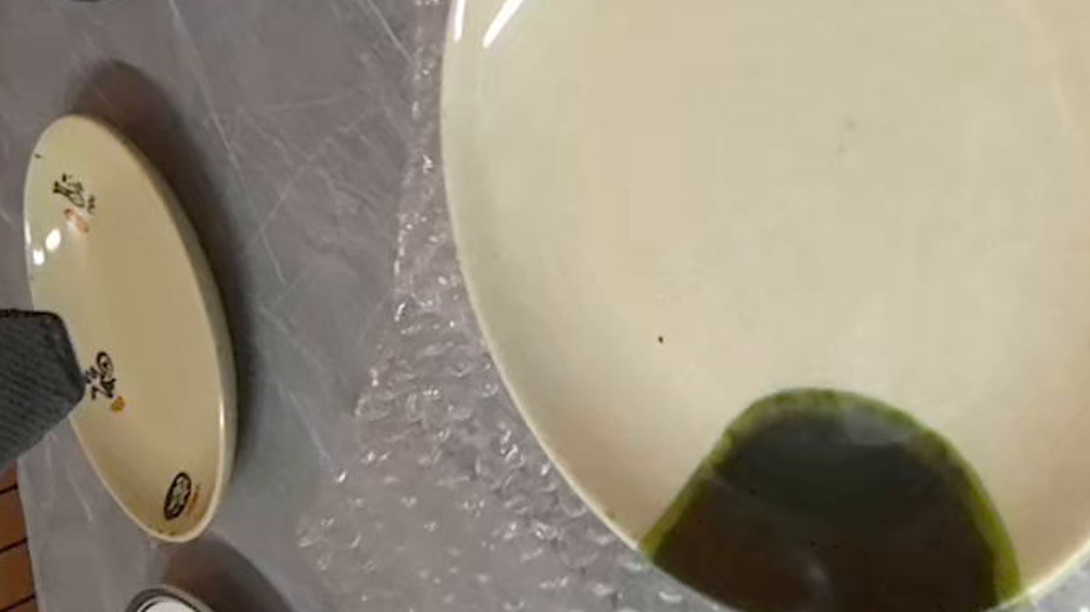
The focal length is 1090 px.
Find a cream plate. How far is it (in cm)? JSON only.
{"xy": [119, 271], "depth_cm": 43.6}
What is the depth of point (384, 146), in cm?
30.3
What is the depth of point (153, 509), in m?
0.429
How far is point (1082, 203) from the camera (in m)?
0.174
